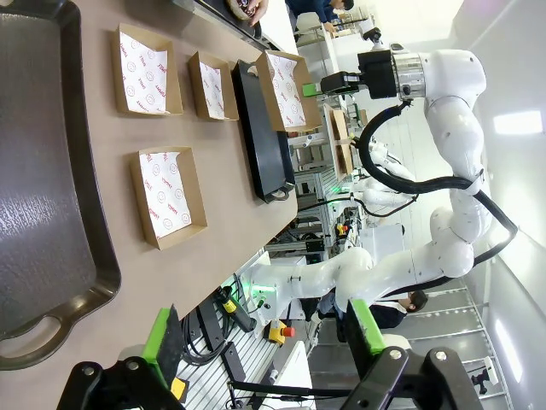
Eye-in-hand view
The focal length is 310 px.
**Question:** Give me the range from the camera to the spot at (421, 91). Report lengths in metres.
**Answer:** 0.482 m

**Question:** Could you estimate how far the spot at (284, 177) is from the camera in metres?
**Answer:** 1.003 m

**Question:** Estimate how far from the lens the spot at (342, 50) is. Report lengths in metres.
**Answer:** 3.794 m

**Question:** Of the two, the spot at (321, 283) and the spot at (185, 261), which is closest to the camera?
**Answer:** the spot at (185, 261)

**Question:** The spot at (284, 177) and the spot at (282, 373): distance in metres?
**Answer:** 0.730 m

